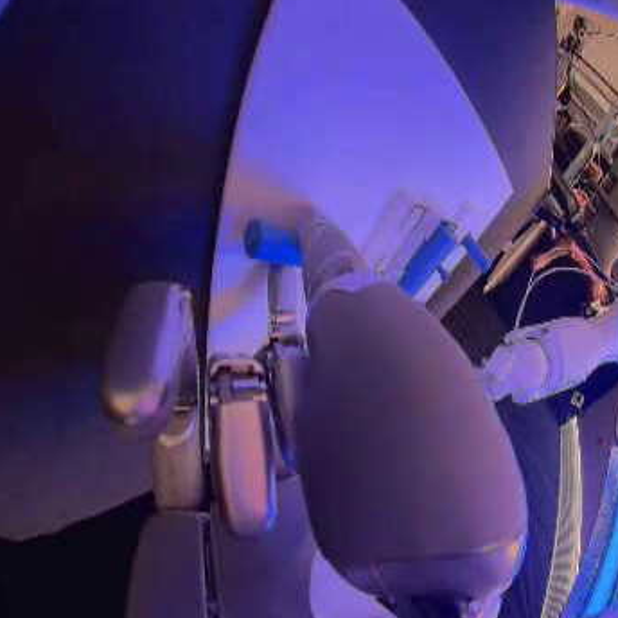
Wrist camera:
Which one is less deep in the scene, point (381, 132) or point (313, 81)?
point (313, 81)
Identify the one closer to the camera: point (379, 153) or point (248, 176).
point (248, 176)
What's the camera depth reading for the white board seen at (358, 115), in centimeters?
9.5
From where this photo was taken, how far away is point (344, 85), in centimeters?
8.2
Looking at this photo, what's the depth of point (207, 259), in centimeters?
11.0
